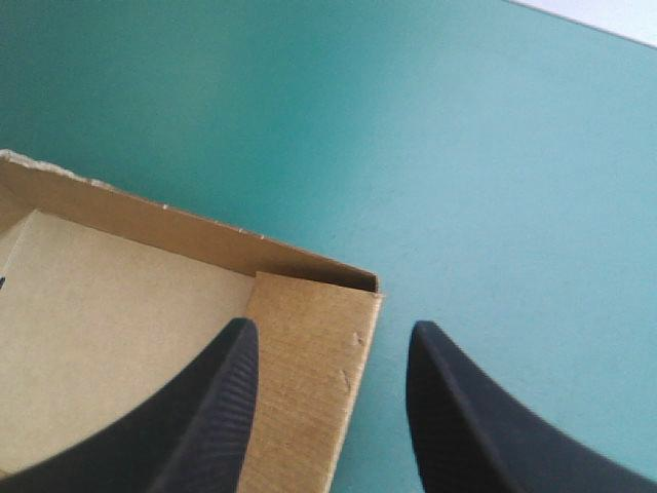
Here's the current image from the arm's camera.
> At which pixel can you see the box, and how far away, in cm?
<102, 328>, 36 centimeters
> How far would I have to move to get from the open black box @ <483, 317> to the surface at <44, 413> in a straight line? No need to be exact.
This image doesn't seem to have an open black box in it.
